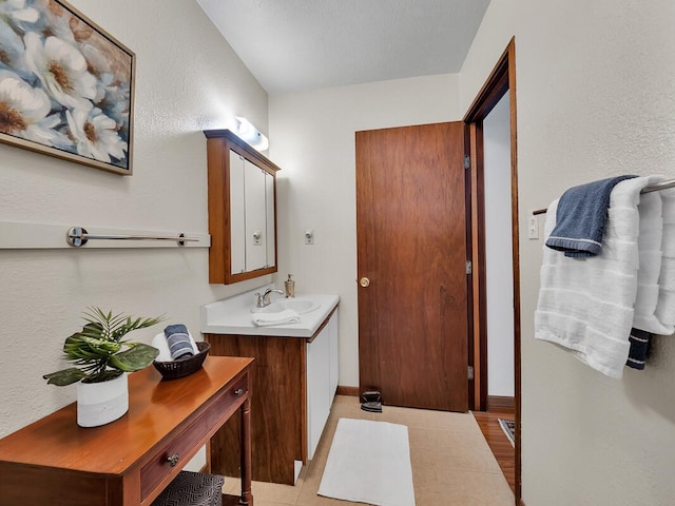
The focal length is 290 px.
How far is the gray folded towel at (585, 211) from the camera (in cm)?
74.3
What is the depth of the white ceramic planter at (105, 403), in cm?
74.0
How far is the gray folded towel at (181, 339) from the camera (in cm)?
109.9
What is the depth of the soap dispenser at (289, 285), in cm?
232.4
